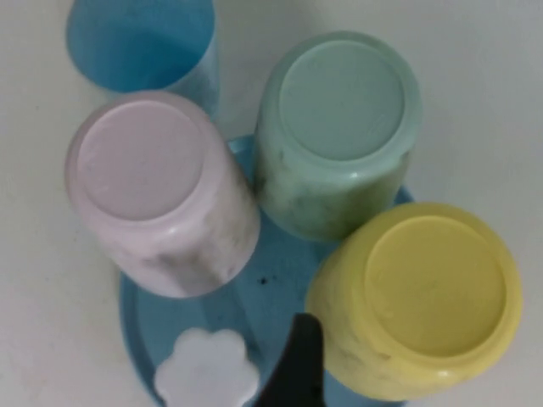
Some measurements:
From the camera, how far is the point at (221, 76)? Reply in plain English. That's 361 millimeters.
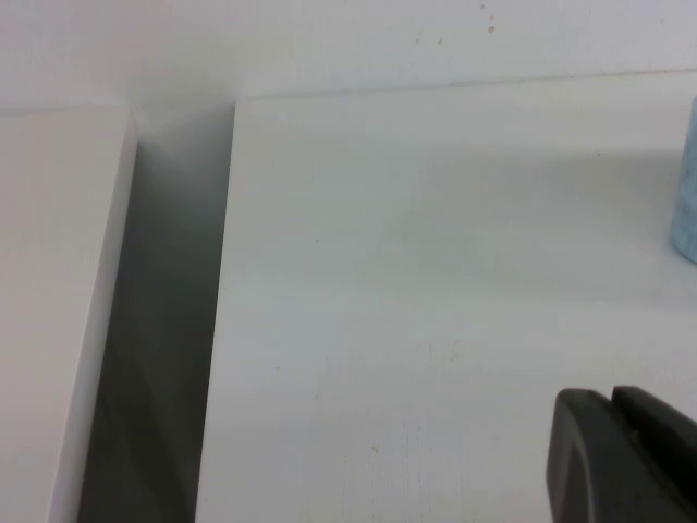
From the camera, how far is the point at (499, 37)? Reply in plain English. That's 574 millimeters.
